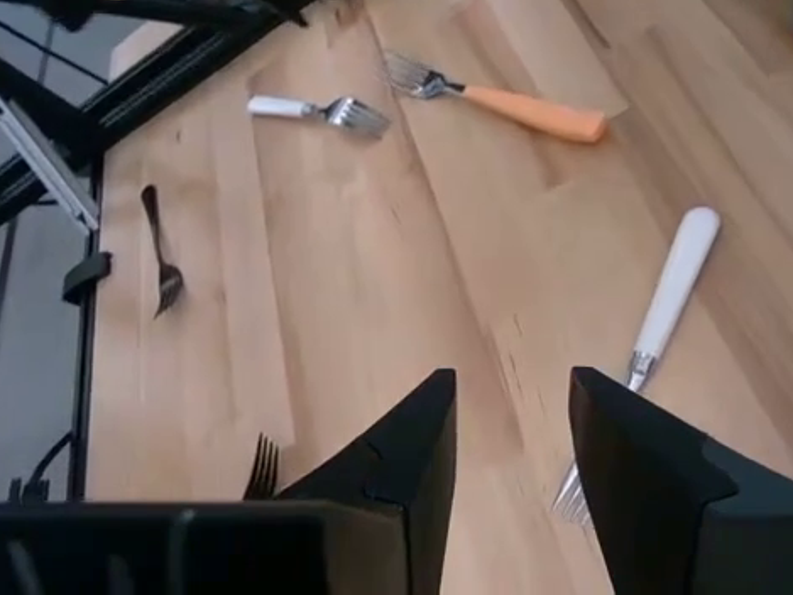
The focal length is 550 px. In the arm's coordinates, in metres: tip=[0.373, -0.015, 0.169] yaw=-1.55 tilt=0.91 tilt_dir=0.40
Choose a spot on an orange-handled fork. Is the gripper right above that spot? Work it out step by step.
Orange-handled fork: pixel (575, 124)
Where the gripper would land: (651, 488)
Error right in the picture ≈ -0.013 m
Error up in the picture ≈ 0.207 m
Picture right, in the arm's axes = (cos(yaw), sin(yaw)) = (cos(-1.55), sin(-1.55)) = (0.021, -1.000)
Picture up, in the arm's axes = (-sin(yaw), cos(yaw)) = (1.000, 0.021)
Move = error right × picture right + error up × picture up = -0.013 × (0.021, -1.000) + 0.207 × (1.000, 0.021) = (0.207, 0.017) m
New position = tip + move = (0.373, -0.015) + (0.207, 0.017) = (0.580, 0.002) m
Length of the move = √(0.207² + 0.017²) = 0.208 m
Lined up (within 0.02 m)? 0.208 ≥ 0.02, so no
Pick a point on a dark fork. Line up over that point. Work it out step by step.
Dark fork: pixel (173, 283)
Where the gripper would land: (651, 488)
Error right in the picture ≈ -0.357 m
Error up in the picture ≈ 0.176 m
Picture right, in the arm's axes = (cos(yaw), sin(yaw)) = (cos(-1.55), sin(-1.55)) = (0.021, -1.000)
Picture up, in the arm's axes = (-sin(yaw), cos(yaw)) = (1.000, 0.021)
Move = error right × picture right + error up × picture up = -0.357 × (0.021, -1.000) + 0.176 × (1.000, 0.021) = (0.169, 0.361) m
New position = tip + move = (0.373, -0.015) + (0.169, 0.361) = (0.542, 0.346) m
Length of the move = √(0.169² + 0.361²) = 0.399 m
Lined up before moving (within 0.02 m)? 0.399 ≥ 0.02, so no
